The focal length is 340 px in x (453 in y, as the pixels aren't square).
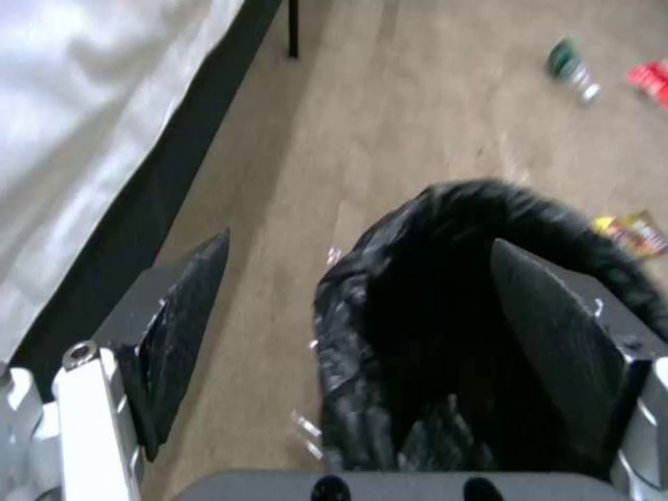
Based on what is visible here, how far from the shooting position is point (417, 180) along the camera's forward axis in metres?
0.699

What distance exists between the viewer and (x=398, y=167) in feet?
2.342

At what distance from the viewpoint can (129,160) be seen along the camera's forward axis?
0.202m

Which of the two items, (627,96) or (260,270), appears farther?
(627,96)

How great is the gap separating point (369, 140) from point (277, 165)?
0.207 m

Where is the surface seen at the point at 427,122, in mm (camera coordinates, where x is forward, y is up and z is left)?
(793, 223, -223)

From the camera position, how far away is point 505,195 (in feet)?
0.985

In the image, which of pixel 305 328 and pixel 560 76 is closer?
pixel 305 328

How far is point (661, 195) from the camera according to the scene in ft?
2.464

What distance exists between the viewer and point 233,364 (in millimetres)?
489

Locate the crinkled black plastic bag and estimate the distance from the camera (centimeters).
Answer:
(418,327), 37.8 centimeters

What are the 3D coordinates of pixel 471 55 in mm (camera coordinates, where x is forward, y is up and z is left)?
(957, 412, -394)

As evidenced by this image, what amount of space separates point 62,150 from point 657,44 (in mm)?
1597

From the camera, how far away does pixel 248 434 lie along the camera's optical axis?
17.42 inches

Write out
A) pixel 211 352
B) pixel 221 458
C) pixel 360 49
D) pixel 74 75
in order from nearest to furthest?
pixel 74 75, pixel 221 458, pixel 211 352, pixel 360 49

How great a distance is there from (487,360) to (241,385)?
0.321m

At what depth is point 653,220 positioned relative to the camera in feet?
2.325

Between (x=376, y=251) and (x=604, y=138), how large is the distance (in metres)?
0.883
